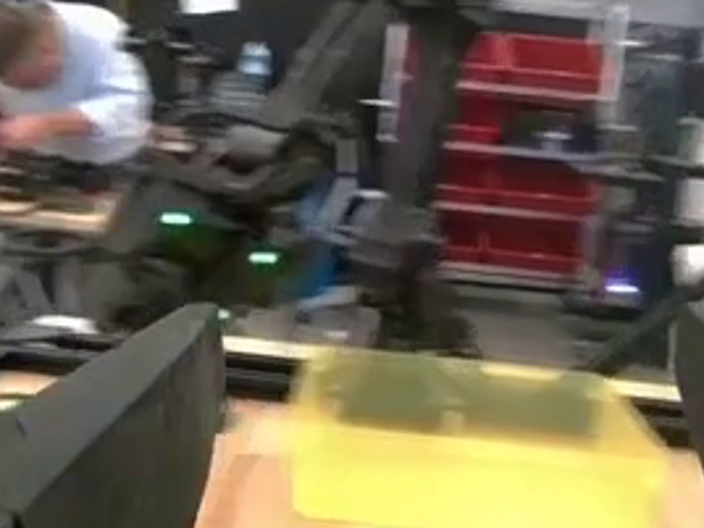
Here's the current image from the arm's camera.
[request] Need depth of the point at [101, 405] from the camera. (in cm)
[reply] 7.7
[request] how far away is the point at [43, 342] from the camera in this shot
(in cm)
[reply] 84.5
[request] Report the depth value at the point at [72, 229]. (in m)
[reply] 2.096
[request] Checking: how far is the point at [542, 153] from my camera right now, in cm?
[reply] 451.6
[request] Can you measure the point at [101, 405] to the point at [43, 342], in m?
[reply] 0.818
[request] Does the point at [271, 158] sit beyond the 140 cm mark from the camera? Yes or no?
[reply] No
